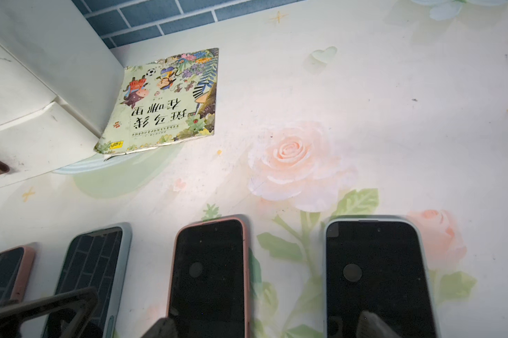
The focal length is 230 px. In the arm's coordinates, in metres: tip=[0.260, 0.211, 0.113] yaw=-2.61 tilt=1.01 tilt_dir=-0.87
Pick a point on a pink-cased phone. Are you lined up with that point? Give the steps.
Pink-cased phone: at (231, 218)
Where the gripper would land, going straight down: (297, 332)
Gap right in the image ~ -0.057 m
Gap up in the image ~ 0.090 m
Image right, in the arm's axes = (cos(yaw), sin(yaw)) = (cos(-2.61), sin(-2.61)) = (-0.862, -0.507)
Image up, in the arm's axes = (-sin(yaw), cos(yaw)) = (0.507, -0.862)
Move = gap right * image right + gap up * image up = -0.057 * (-0.862, -0.507) + 0.090 * (0.507, -0.862) = (0.095, -0.049) m
Goal = tip + move = (0.260, 0.211) + (0.095, -0.049) = (0.355, 0.162) m
Length of the move = sqrt(0.095**2 + (-0.049)**2) = 0.107 m
Lined up (within 0.02 m)? 0.107 >= 0.02, so no
